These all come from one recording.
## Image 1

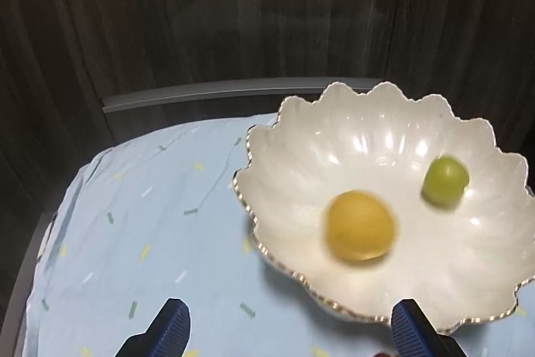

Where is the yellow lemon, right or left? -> right
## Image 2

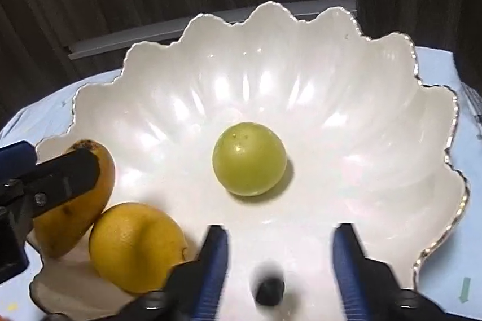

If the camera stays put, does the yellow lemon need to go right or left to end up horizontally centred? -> right
